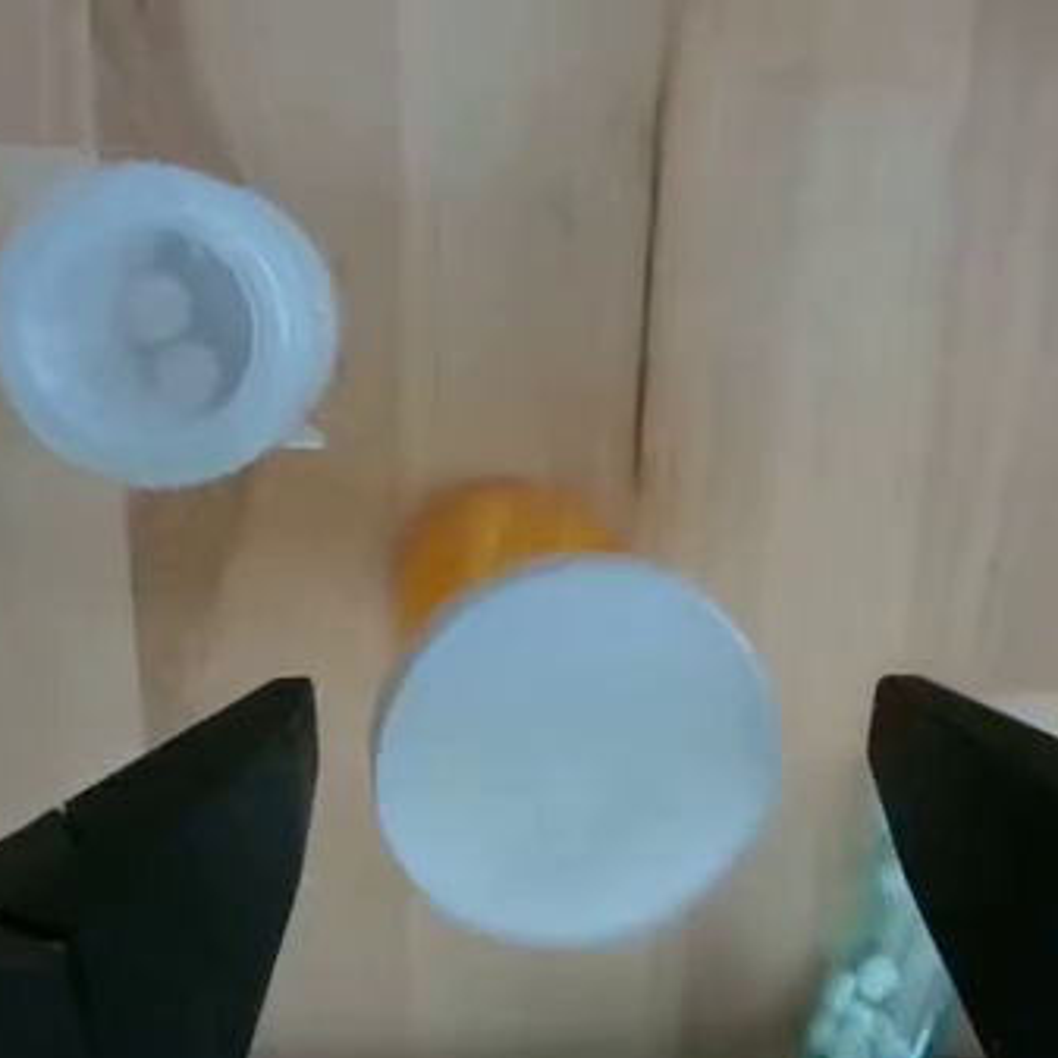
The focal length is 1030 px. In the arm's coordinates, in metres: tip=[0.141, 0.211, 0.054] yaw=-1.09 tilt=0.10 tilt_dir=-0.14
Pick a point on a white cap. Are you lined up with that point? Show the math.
White cap: at (579, 755)
Spot straight below the gripper: (590, 638)
Offset right in the picture ≈ -0.002 m
Offset up in the picture ≈ -0.016 m
Picture right, in the arm's axes = (cos(yaw), sin(yaw)) = (cos(-1.09), sin(-1.09)) = (0.462, -0.887)
Picture up, in the arm's axes = (-sin(yaw), cos(yaw)) = (0.887, 0.462)
Move = offset right × picture right + offset up × picture up = -0.002 × (0.462, -0.887) + (-0.016) × (0.887, 0.462) = (-0.015, -0.006) m
Target = tip + move = (0.141, 0.211) + (-0.015, -0.006) = (0.126, 0.205) m
Distance to move = √((-0.015)² + (-0.006)²) = 0.016 m
Lined up (within 0.02 m)? 0.016 < 0.02, so yes
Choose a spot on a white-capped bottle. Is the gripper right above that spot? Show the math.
White-capped bottle: at (158, 321)
Spot straight below the gripper: (590, 638)
Offset right in the picture ≈ -0.053 m
Offset up in the picture ≈ 0.040 m
Picture right, in the arm's axes = (cos(yaw), sin(yaw)) = (cos(-1.09), sin(-1.09)) = (0.462, -0.887)
Picture up, in the arm's axes = (-sin(yaw), cos(yaw)) = (0.887, 0.462)
Move = offset right × picture right + offset up × picture up = -0.053 × (0.462, -0.887) + 0.040 × (0.887, 0.462) = (0.011, 0.065) m
Target = tip + move = (0.141, 0.211) + (0.011, 0.065) = (0.152, 0.276) m
Distance to move = √(0.011² + 0.065²) = 0.066 m
Lined up (within 0.02 m)? 0.066 ≥ 0.02, so no
